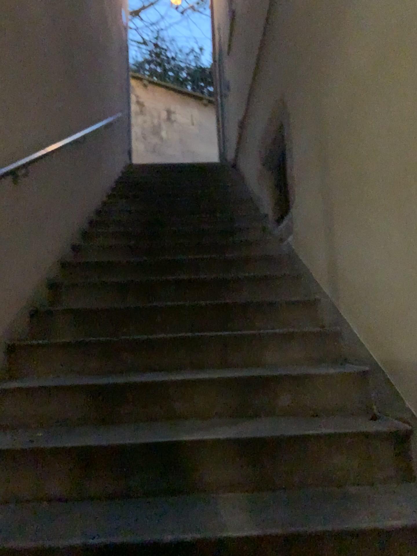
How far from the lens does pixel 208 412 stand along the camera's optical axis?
1.88 metres

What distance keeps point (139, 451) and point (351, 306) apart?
3.55 ft

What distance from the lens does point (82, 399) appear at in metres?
1.95

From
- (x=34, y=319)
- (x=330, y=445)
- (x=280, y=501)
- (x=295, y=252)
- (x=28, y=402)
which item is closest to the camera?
(x=280, y=501)

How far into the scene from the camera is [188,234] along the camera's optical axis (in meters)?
3.94

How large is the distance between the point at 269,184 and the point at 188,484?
3201mm

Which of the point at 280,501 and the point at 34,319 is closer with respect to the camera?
the point at 280,501

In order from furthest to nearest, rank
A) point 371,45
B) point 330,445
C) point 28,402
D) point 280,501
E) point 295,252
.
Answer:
point 295,252, point 28,402, point 371,45, point 330,445, point 280,501

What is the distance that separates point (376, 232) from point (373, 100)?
502 millimetres

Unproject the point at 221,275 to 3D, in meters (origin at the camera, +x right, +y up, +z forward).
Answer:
(0.09, -0.03, 3.14)

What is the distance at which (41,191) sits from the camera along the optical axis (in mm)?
2811

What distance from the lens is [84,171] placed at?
407 cm

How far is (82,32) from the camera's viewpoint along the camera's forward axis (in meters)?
3.90

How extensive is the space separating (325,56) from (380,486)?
1.90m

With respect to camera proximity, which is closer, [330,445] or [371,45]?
[330,445]

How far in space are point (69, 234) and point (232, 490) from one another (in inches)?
98.3

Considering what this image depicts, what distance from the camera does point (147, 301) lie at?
276 centimetres

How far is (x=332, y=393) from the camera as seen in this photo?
1.94 meters

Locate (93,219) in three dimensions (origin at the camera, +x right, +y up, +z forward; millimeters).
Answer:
(-1064, 490, 4340)

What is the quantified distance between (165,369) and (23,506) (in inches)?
32.9

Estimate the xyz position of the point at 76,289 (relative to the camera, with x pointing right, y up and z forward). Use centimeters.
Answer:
(-82, -11, 291)

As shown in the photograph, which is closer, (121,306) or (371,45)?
(371,45)

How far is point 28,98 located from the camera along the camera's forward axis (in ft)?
9.00
